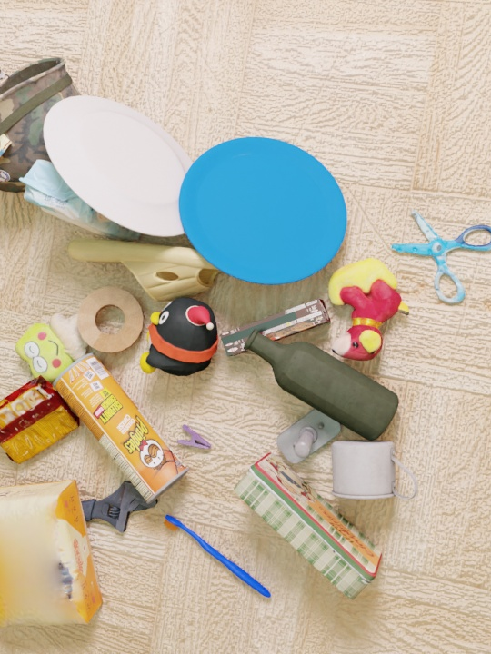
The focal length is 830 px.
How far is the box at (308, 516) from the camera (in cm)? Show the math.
Opposite edges: (250, 467), (372, 580)
Real size ≈ 21.6 cm
Size in pixels = √((372 − 250)² + (580 − 467)²) = 166 px
Distance = focal length × real size / size in pixels = 830 × 21.6 / 166 = 108.0 cm
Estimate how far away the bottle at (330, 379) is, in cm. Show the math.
Opposite edges: (248, 338), (391, 422)
Real size ≈ 21.5 cm
Size in pixels = √((391 − 248)² + (422 − 338)²) = 166 px
Distance = focal length × real size / size in pixels = 830 × 21.5 / 166 = 107.5 cm
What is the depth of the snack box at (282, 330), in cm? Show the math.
Opposite edges: (221, 346), (327, 309)
Real size ≈ 15.2 cm
Size in pixels = √((327 − 221)² + (346 − 309)²) = 112 px
Distance = focal length × real size / size in pixels = 830 × 15.2 / 112 = 112.6 cm
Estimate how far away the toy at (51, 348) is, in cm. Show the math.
Opposite edges: (24, 361), (75, 317)
Real size ≈ 9.9 cm
Size in pixels = √((75 − 24)² + (361 − 317)²) = 67 px
Distance = focal length × real size / size in pixels = 830 × 9.9 / 67 = 122.6 cm
